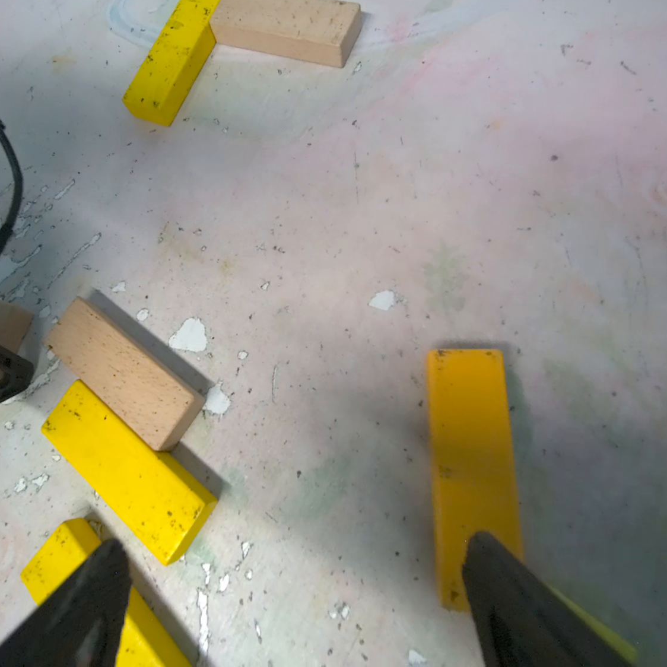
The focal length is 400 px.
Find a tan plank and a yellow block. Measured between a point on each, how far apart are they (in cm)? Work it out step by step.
Tan plank: at (145, 393), depth: about 19.3 cm
Yellow block: at (168, 72), depth: about 24.9 cm
Difference in the image plane: about 17.8 cm
Depth difference = 24.9 - 19.3 = 5.6 cm
Distance = sqrt(difference in the image plane^2 + depth difference^2) = sqrt(17.8^2 + 5.6^2) = 18.7 cm
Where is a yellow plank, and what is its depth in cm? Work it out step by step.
Position in the image: (145, 485)
Edges: (56, 407), (194, 535)
Size in pixels = sqrt((194 - 56)^2 + (535 - 407)^2) = 188 px
Real size: about 9.2 cm
Depth = focal length * real size / size in pixels = 400 * 9.2 / 188 = 19.6 cm
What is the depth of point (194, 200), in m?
0.236
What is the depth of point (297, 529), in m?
0.176
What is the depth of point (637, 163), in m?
0.189
